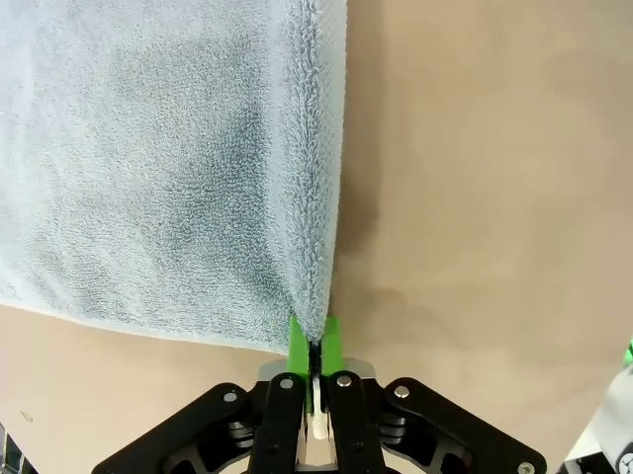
Between the spot at pixel 158,197 and the spot at pixel 62,354, which is nearer the lens?
The spot at pixel 158,197.
How far does the spot at pixel 31,253 lie from the point of view of this shot? Use inches.
6.5 inches.
Out of the spot at pixel 547,204 and the spot at pixel 17,364, which is closer in?
The spot at pixel 547,204.
How far does the spot at pixel 286,28 lie from the point of view of this shot? Use inches.
4.2 inches.
The spot at pixel 523,30 is how far from the camera? Use inches.
4.2 inches.
Tell me how far it is between the spot at pixel 62,354 and the spot at pixel 31,253. Use inches.
2.9 inches.
how far is it the spot at pixel 158,197 to the spot at pixel 286,28
Use inches.
3.4 inches.
